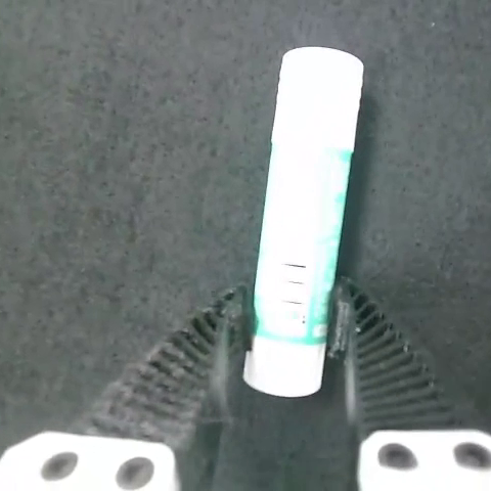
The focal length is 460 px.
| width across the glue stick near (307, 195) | 0.9 in |
